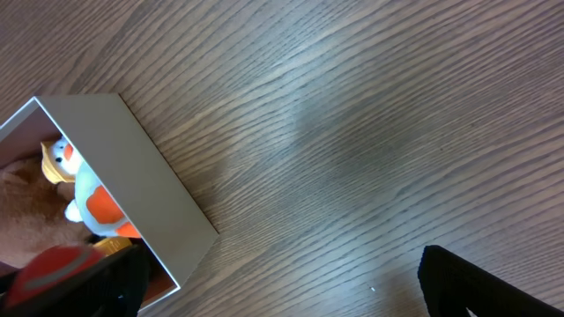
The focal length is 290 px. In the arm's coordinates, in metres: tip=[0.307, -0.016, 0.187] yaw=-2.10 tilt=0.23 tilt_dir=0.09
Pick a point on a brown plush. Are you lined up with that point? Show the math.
Brown plush: at (36, 228)
Going straight down, the gripper lands at: (307, 144)
Offset right in the picture: about -0.260 m
Offset up in the picture: about -0.082 m
Picture right, in the arm's axes = (cos(yaw), sin(yaw)) = (cos(-2.10), sin(-2.10)) = (-0.505, -0.863)
Picture up, in the arm's axes = (-sin(yaw), cos(yaw)) = (0.863, -0.505)
Move = offset right * picture right + offset up * picture up = -0.260 * (-0.505, -0.863) + (-0.082) * (0.863, -0.505) = (0.061, 0.266) m
Goal = tip + move = (0.307, -0.016) + (0.061, 0.266) = (0.368, 0.250) m
Distance to move = sqrt(0.061^2 + 0.266^2) = 0.273 m
Lined up (within 0.02 m)? 0.273 >= 0.02, so no
